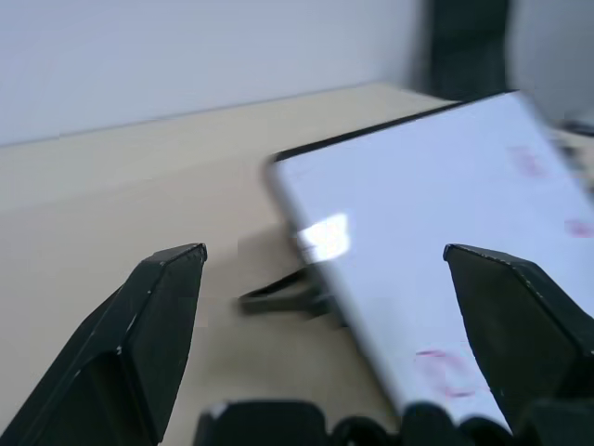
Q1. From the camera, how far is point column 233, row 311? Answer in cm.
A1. 25.9 cm

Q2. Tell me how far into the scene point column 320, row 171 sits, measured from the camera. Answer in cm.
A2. 18.7 cm

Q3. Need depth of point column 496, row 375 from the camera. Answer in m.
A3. 0.079 m

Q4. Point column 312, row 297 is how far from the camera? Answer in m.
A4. 0.190 m

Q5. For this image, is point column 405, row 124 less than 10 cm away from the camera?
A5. Nope

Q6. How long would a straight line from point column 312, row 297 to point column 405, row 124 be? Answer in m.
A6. 0.124 m

